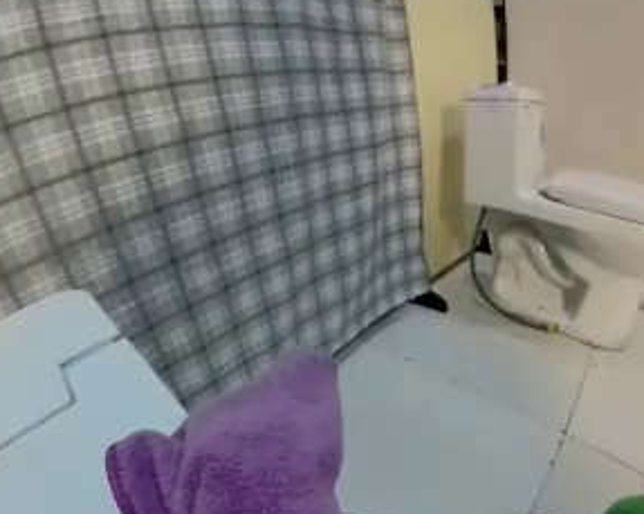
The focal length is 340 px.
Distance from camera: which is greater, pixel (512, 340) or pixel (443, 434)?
Pixel (512, 340).
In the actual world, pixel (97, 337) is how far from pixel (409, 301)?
1032 millimeters.
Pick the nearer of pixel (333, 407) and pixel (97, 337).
Pixel (333, 407).
